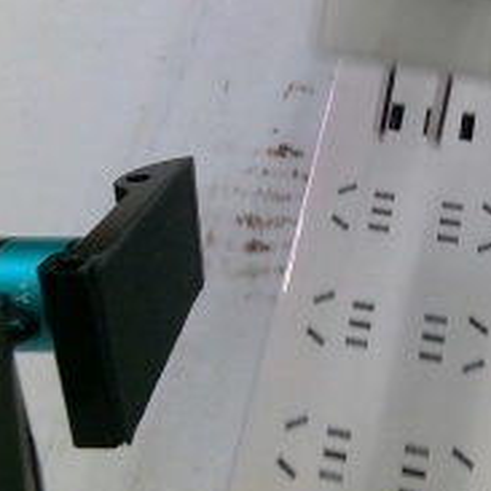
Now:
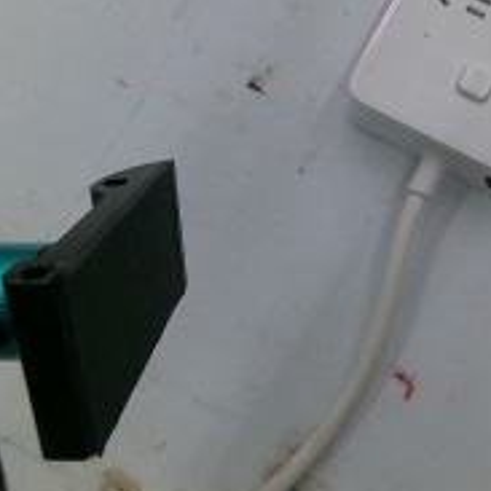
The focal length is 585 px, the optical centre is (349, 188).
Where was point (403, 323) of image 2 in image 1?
out of view
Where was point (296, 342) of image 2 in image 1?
out of view
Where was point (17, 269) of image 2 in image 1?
on the gripper
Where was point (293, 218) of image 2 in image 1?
out of view
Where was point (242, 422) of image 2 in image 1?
out of view
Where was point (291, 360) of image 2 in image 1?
out of view
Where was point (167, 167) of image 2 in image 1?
on the gripper
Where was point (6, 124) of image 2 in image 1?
out of view
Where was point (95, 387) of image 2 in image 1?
on the gripper
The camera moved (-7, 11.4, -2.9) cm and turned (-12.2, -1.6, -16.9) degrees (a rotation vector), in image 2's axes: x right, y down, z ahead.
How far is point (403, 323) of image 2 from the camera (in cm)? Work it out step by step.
In image 1: out of view, so can't triangulate
Estimated depth ≈ 22.8 cm
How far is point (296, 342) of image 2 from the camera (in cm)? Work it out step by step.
In image 1: out of view, so can't triangulate
Estimated depth ≈ 22.7 cm
